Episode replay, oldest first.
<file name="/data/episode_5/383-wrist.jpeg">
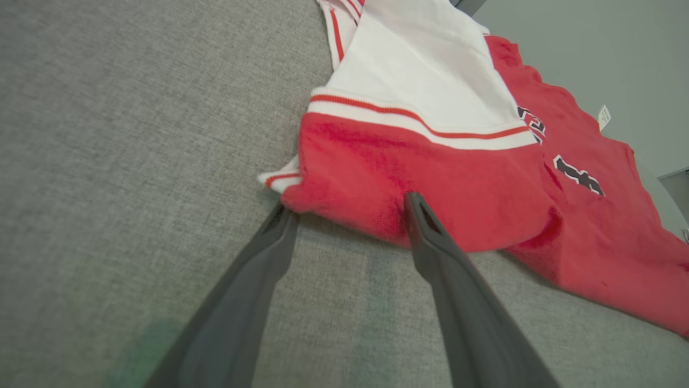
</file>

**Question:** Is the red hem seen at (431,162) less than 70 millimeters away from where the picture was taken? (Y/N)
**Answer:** N

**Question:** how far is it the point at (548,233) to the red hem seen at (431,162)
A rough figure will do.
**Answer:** 83 millimeters

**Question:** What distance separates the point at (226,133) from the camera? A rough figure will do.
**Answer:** 105 millimeters

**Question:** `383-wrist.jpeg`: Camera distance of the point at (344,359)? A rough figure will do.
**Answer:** 94 millimeters

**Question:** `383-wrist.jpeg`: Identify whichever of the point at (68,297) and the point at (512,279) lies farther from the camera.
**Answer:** the point at (512,279)

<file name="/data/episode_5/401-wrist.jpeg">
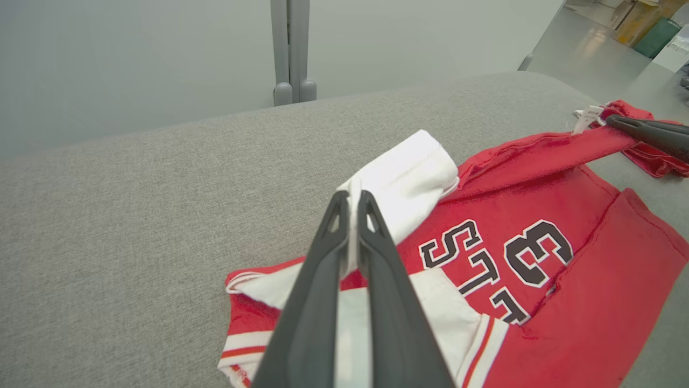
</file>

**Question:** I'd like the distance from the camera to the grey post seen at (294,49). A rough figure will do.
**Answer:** 556 millimeters

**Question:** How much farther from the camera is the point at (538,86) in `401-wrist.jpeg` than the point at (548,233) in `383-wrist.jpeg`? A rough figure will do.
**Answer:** 355 millimeters

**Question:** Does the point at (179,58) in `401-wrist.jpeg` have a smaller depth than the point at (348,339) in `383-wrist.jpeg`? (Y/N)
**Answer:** N

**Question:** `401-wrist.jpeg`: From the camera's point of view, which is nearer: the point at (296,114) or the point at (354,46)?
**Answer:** the point at (296,114)

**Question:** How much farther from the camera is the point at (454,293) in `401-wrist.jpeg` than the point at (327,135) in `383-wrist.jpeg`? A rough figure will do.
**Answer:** 71 millimeters

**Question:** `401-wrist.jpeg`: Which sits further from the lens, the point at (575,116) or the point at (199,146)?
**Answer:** the point at (575,116)

